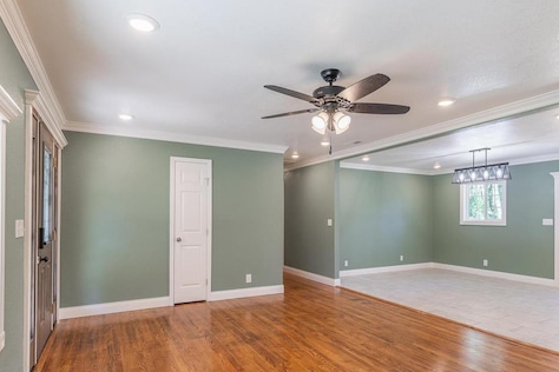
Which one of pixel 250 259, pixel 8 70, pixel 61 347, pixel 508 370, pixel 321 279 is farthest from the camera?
pixel 321 279

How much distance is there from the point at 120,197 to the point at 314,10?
12.2ft

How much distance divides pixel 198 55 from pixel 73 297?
140 inches

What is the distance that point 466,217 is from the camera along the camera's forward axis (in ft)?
24.7

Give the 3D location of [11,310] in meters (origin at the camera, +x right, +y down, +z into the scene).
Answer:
(-1.68, 0.79, 2.17)

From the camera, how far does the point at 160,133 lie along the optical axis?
4.91 meters

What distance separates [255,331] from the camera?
373 centimetres

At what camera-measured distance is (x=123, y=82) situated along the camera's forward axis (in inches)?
124

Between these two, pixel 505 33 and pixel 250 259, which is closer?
pixel 505 33

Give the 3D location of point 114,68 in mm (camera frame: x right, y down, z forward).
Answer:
(-1301, -921, 2855)

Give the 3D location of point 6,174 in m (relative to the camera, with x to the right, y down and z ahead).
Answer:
(-1.60, -0.06, 2.09)

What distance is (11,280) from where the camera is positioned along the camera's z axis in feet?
7.15

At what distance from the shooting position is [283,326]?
12.8 ft

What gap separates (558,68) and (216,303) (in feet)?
15.5

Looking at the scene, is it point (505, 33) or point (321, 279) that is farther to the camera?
point (321, 279)

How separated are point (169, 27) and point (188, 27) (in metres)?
0.12

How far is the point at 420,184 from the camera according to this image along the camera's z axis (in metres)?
8.19

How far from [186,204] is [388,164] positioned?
4483 millimetres

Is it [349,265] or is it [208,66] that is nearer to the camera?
[208,66]

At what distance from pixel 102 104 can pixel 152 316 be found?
8.56ft

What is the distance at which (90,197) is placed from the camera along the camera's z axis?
4.50 m

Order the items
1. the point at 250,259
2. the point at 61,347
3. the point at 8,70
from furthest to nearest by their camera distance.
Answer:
the point at 250,259, the point at 61,347, the point at 8,70

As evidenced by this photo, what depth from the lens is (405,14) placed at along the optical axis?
2.02 m
